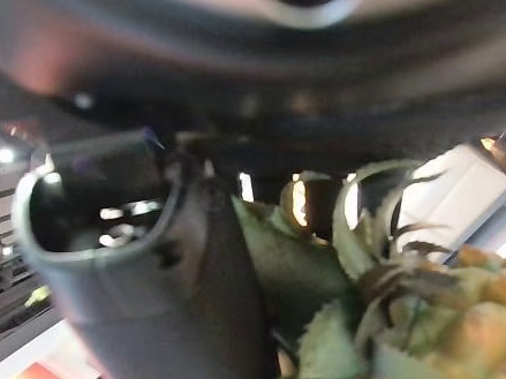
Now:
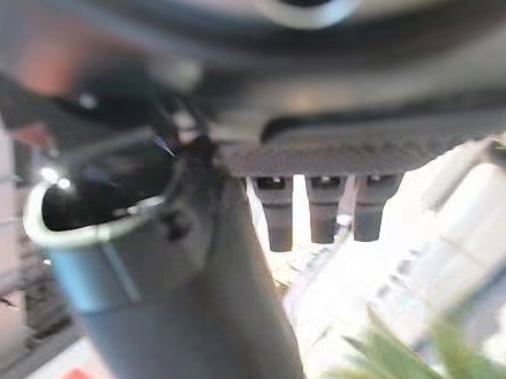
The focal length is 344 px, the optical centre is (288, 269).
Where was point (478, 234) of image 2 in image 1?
[441, 212]
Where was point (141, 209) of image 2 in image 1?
moved
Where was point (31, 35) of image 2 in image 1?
on the gripper
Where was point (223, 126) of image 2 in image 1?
moved
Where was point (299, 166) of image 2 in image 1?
on the gripper
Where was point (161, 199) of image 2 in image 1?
moved
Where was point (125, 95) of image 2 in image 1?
on the gripper
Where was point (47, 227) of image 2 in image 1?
on the gripper
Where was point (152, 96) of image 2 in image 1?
on the gripper
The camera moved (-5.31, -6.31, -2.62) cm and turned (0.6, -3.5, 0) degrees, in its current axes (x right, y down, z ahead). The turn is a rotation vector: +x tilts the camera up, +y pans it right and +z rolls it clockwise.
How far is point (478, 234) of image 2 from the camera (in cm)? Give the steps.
Same point in image 1: (441, 212)
Lens distortion: small
With the camera's turn undone = (441, 212) rotated by (-0.6, 3.5, 0) degrees = (467, 214)
Parallax in y = 214 − 234 = -20 px
Pixels from centre = 214 − 269 = -55 px
Depth = (focal length × move down − pixels from centre × move ahead) ÷ parallax = (344 × (-6.31) − (-55) × (-2.62)) ÷ (-20) = (-2170.64 − 144.1) ÷ (-20) = -2314.74 ÷ (-20) = 115.7 cm
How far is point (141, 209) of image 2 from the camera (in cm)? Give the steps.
Same point in image 1: it moved, so can't triangulate
Depth by eye ≈ 5.5 cm
